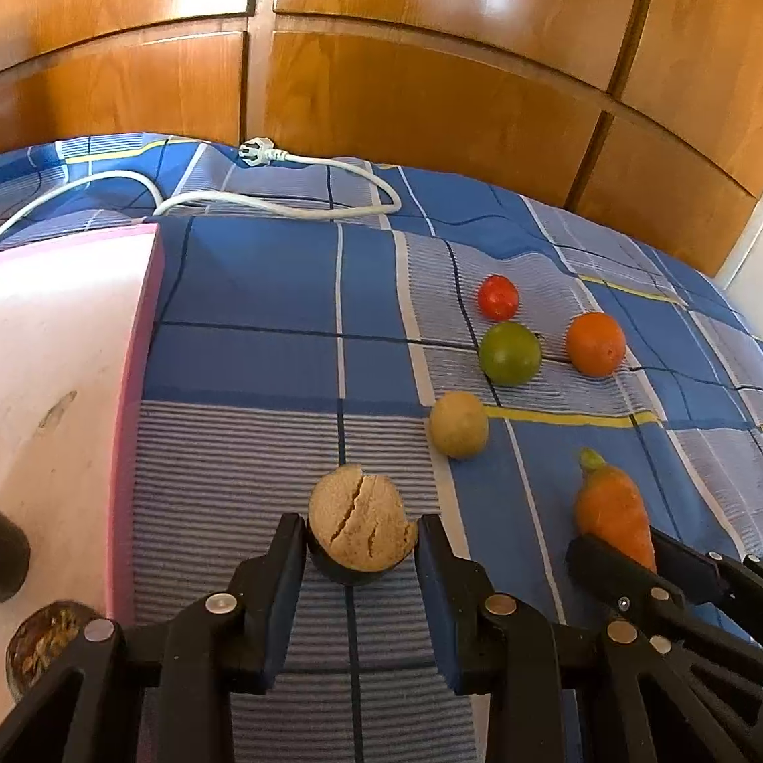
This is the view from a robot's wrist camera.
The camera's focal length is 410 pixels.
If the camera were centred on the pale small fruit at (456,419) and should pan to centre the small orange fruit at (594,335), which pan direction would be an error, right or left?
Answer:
Left
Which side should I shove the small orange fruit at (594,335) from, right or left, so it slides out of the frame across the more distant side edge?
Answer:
Right
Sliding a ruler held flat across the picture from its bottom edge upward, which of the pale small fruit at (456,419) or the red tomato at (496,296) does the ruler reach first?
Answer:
The pale small fruit
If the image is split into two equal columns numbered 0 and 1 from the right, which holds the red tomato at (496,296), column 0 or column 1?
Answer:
Column 0
